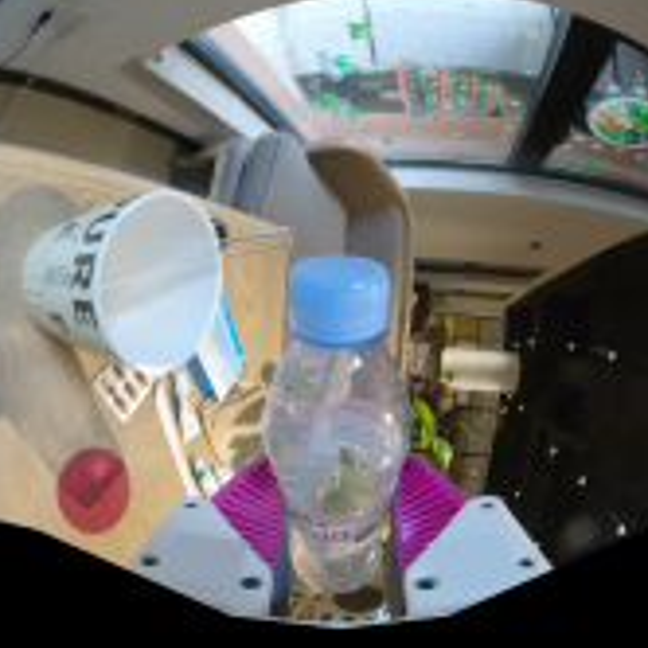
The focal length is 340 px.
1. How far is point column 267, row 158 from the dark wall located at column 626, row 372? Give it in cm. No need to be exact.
292 centimeters
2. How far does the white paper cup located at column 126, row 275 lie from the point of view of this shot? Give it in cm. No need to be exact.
17 centimeters
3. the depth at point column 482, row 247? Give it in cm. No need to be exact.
267 centimeters
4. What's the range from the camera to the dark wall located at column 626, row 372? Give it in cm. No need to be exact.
189 centimeters
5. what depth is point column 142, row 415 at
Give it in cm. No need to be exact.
29 centimeters
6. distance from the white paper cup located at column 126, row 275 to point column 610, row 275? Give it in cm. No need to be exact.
339 centimeters
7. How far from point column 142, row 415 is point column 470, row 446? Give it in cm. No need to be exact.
647 centimeters
